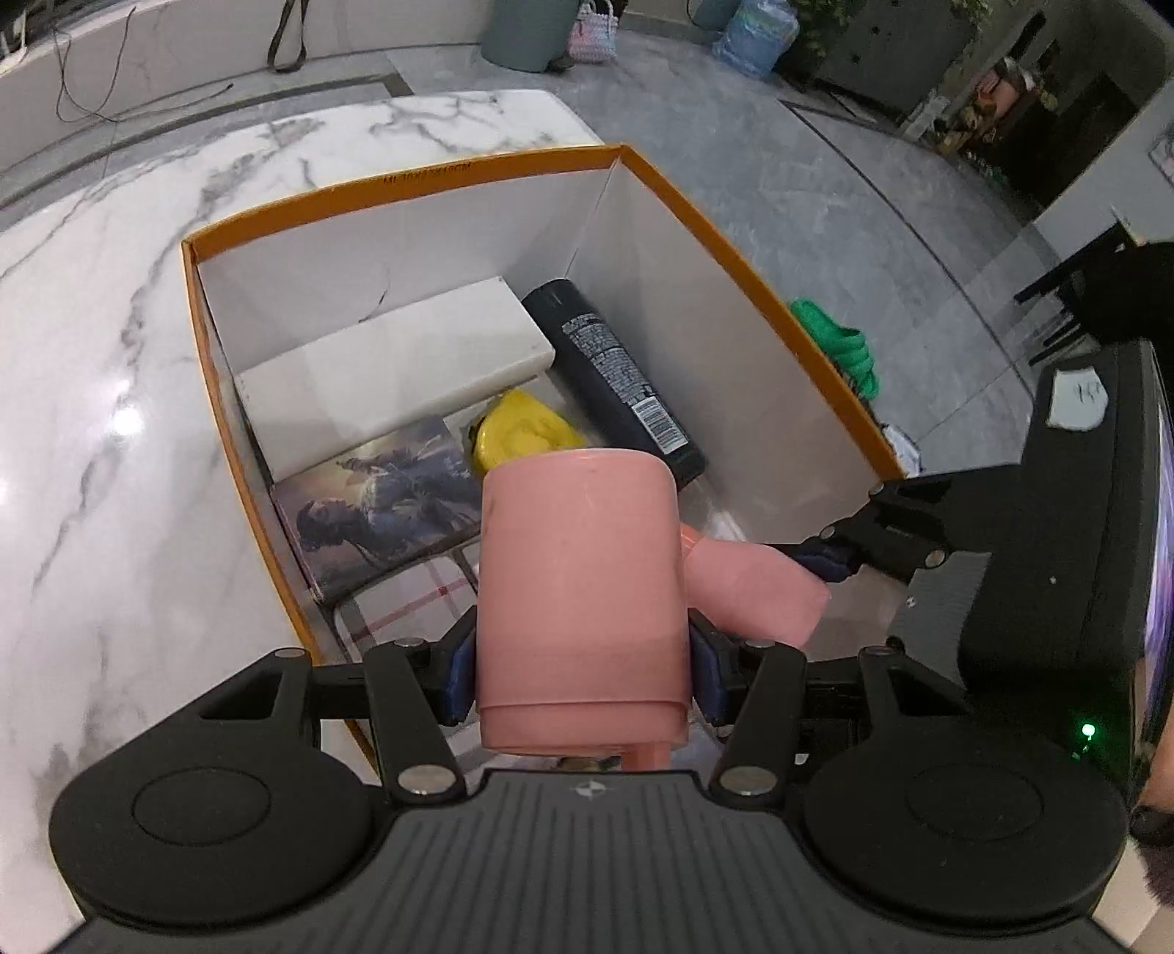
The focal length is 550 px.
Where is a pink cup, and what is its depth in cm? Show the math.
Location: (580, 588)
Edges: (583, 449), (583, 756)
Size in pixels = 756 - 449 = 307 px
True size ≈ 6.9 cm
Distance from the camera = focal length × true size / size in pixels = 550 × 6.9 / 307 = 12.4 cm
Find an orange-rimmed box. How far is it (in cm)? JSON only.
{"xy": [470, 177], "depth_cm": 21.0}
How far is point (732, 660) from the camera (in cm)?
10.8
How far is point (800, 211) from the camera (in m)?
1.34
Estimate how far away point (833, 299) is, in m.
1.19
